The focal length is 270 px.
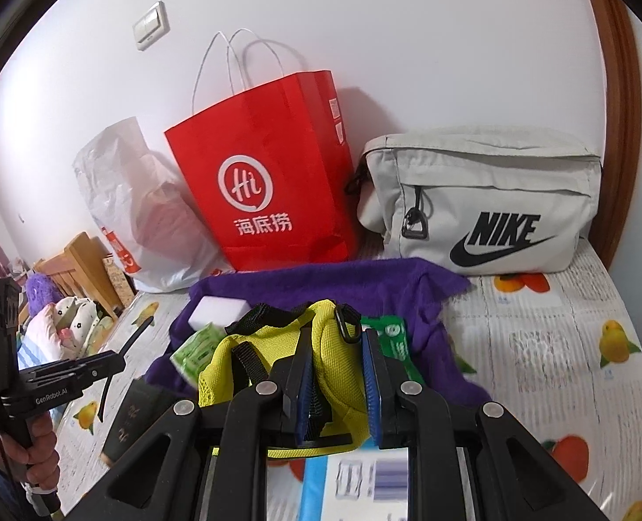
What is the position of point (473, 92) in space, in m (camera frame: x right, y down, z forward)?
(0.219, -0.250, 0.294)

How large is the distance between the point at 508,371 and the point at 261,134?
1.239 feet

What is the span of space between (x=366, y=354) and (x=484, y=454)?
2.21 inches

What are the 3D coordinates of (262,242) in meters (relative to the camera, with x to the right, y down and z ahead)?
(-0.089, -0.027, 0.405)

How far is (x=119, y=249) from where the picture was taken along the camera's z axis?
1.257 feet

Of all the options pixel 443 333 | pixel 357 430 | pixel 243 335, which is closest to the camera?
pixel 357 430

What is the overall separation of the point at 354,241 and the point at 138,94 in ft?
1.808

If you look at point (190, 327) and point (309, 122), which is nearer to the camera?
point (309, 122)

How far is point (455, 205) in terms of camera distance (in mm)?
273

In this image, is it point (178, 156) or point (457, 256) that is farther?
point (178, 156)

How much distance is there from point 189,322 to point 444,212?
361 millimetres

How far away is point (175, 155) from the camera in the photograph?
1.132 ft

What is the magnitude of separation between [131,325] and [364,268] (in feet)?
1.512

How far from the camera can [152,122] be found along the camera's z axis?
0.435 meters

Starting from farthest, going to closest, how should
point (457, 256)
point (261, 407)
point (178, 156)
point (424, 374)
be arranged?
point (178, 156), point (457, 256), point (424, 374), point (261, 407)

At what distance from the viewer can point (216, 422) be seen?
0.065m

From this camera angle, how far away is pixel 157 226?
387 millimetres

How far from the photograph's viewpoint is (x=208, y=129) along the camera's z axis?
0.305 meters

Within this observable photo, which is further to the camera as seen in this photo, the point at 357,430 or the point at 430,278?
the point at 430,278

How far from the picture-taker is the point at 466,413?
6.3cm

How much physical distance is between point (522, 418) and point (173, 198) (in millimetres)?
580

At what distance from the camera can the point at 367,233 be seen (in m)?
0.445

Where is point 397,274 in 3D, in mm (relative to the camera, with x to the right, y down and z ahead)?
(94, 18, 327)
